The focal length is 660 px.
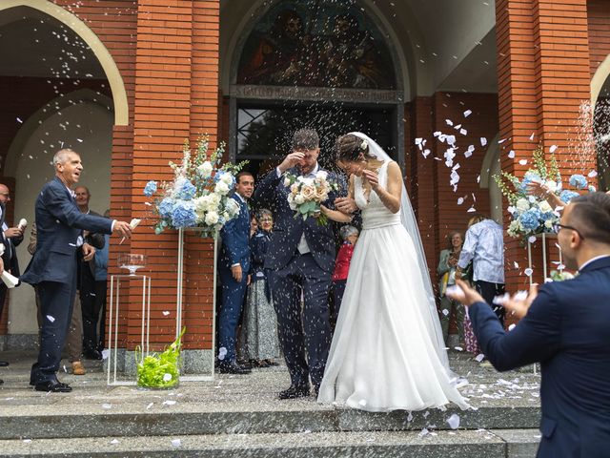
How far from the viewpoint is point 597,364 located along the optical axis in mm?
2299

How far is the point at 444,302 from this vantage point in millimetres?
11344

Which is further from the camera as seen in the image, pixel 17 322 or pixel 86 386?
pixel 17 322

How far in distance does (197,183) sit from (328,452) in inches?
136

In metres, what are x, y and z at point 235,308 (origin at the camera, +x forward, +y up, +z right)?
(7.75, -0.93, -0.81)

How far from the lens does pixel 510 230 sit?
301 inches

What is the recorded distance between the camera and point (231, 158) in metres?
12.4

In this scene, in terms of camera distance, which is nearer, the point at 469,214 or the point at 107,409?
the point at 107,409

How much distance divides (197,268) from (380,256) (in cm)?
310

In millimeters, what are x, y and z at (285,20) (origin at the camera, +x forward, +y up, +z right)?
(12805, 4028, -378)

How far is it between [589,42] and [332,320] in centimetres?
570

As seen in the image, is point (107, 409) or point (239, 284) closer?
point (107, 409)

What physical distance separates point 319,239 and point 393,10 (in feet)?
28.5

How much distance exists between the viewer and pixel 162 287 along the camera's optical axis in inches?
296

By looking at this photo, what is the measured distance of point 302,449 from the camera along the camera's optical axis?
15.0ft

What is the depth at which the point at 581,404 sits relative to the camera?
7.60 ft

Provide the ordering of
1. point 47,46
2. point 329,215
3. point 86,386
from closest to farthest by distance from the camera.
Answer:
1. point 329,215
2. point 86,386
3. point 47,46

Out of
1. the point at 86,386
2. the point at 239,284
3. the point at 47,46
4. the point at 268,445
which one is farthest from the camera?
the point at 47,46

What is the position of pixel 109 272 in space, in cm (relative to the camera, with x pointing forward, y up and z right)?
(795, -52, -235)

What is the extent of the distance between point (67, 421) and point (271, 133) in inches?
340

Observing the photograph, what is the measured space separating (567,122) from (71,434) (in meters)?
6.66

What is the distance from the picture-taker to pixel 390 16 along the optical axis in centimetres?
1298

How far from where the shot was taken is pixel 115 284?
8.23 metres
